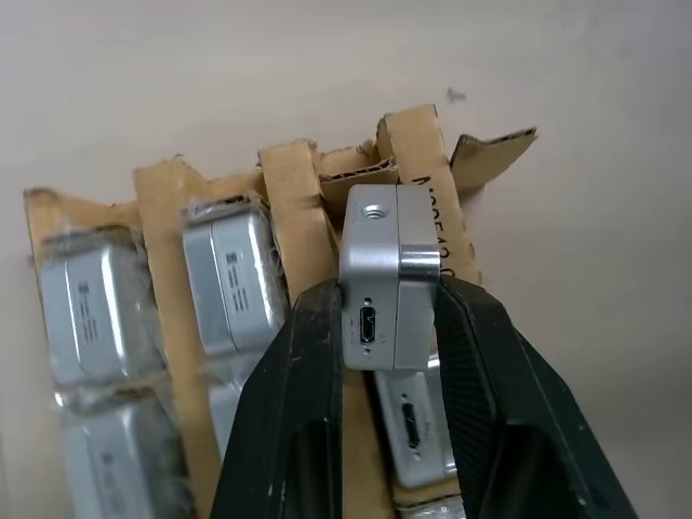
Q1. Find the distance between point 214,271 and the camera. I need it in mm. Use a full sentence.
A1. The camera is separated from point 214,271 by 121 millimetres.

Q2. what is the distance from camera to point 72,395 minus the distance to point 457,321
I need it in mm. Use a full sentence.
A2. The offset in depth of point 72,395 relative to point 457,321 is 37 millimetres.

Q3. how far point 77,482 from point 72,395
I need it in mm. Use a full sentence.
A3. Point 77,482 and point 72,395 sit about 23 millimetres from each other.

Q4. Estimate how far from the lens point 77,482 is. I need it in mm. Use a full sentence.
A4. Along the camera's viewing axis, point 77,482 is 114 millimetres out.

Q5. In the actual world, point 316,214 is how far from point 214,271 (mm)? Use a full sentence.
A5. Point 316,214 and point 214,271 are 35 millimetres apart.

